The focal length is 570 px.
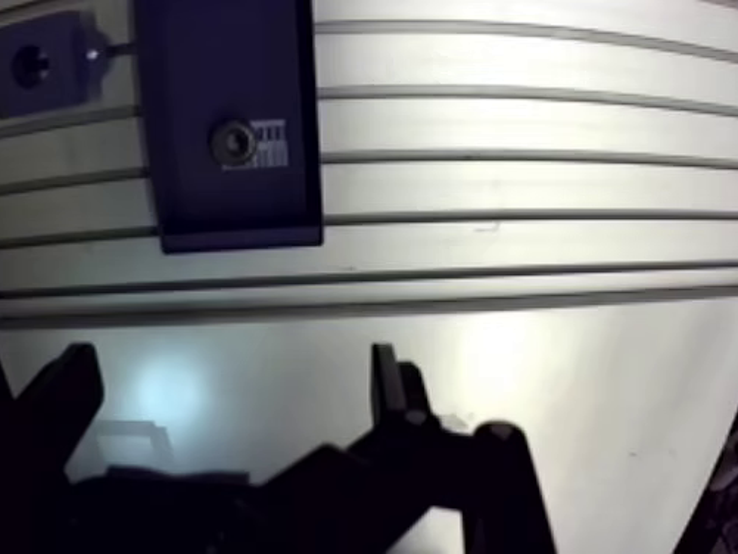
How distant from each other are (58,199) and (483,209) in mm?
353

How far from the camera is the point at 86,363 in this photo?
0.152 metres

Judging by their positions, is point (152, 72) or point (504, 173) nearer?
point (152, 72)

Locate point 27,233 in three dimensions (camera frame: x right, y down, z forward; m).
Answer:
(-0.297, -0.040, 0.427)

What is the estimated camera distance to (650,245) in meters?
0.470

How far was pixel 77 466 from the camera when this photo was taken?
1.708 ft

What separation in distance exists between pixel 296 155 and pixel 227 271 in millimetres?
115

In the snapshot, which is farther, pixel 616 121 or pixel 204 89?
pixel 616 121

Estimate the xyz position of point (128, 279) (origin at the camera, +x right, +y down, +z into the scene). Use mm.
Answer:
(-204, 1, 452)

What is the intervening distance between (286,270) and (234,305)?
56 millimetres

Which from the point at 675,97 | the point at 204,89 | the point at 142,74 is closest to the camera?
the point at 142,74

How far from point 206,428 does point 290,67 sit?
33.3 cm

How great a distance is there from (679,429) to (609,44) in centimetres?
41.7

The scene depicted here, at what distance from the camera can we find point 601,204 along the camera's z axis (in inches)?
17.76

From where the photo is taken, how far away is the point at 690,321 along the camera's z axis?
0.493 m

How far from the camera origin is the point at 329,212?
0.441 metres

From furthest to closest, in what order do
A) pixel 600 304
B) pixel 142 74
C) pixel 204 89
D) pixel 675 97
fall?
pixel 600 304 > pixel 675 97 > pixel 204 89 > pixel 142 74

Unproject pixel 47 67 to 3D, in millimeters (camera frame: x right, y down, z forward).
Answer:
(-252, -170, 374)

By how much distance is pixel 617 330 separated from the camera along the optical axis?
0.491m

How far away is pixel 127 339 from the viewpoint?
0.461m

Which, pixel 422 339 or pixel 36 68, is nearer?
pixel 36 68

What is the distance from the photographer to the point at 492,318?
0.478m

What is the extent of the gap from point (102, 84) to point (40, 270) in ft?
0.582
